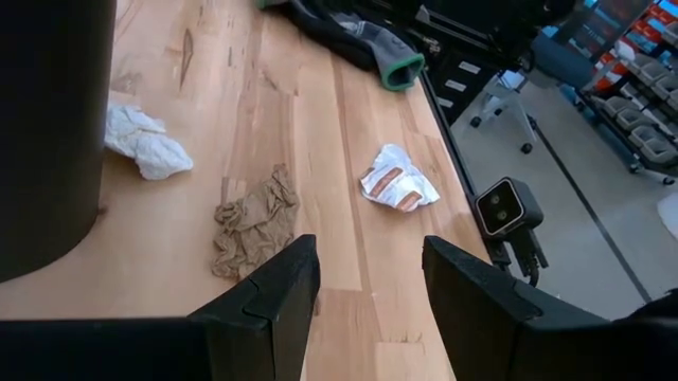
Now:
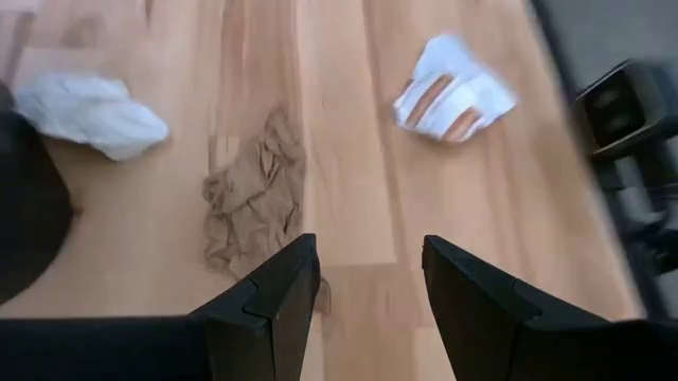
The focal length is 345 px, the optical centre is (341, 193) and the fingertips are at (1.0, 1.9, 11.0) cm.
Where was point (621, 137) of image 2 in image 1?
[503, 225]
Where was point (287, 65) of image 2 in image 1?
[285, 140]
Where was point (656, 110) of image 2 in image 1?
[525, 206]
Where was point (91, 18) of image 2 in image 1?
[136, 74]
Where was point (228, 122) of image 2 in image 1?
[238, 170]
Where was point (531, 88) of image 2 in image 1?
[449, 190]
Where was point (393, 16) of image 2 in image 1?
[360, 125]
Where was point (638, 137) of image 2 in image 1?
[514, 225]
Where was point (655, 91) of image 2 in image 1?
[524, 194]
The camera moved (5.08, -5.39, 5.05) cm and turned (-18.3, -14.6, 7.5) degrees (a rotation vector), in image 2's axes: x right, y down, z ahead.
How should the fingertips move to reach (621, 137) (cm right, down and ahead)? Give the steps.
Same point in image 1: (503, 225)
Lens distortion: small
With the camera's turn undone = (503, 225) rotated by (18.3, 14.6, -7.5) degrees = (633, 75)
Disparity in y = 75 - 137 = -62 px
Pixels from centre = 75 - 193 = -118 px
Depth = (focal length × move down - pixels from centre × move ahead) / disparity = (345 × (-5.39) - (-118) × 5.05) / (-62) = (-1859.55 - (-595.9)) / (-62) = -1263.65 / (-62) = 20.4 cm
Right of the camera ≈ 16.8 cm
Down from the camera ≈ -3.4 cm
From the fingertips = (right, down, depth) - fingertips = (16.8, -3.4, 20.4) - (1.0, 1.9, 11.0) = (15.8, -5.3, 9.4) cm
Between the fingers? no
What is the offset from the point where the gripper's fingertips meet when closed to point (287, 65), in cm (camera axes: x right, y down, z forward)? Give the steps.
Same point in image 1: (285, 140)
Lens distortion: small
With the camera's turn undone = (285, 140) rotated by (18.3, 14.6, -7.5) degrees = (358, 21)
Disparity in x = 358 - 287 = 71 px
Pixels from centre = 358 - 341 = 17 px
Depth = (focal length × move right - pixels from centre × move ahead) / disparity = (345 × 5.08 - 17 × 5.05) / 71 = (1752.6 - 85.85) / 71 = 1666.75 / 71 = 23.5 cm
Right of the camera = (x - centre x) × depth / focal length = (287 - 341) × 23.5 / 345 = -3.7 cm
Down from the camera = (y - centre y) × depth / focal length = (65 - 193) × 23.5 / 345 = -8.7 cm
From the fingertips = (right, down, depth) - fingertips = (-3.7, -8.7, 23.5) - (1.0, 1.9, 11.0) = (-4.7, -10.6, 12.5) cm
Between the fingers? no
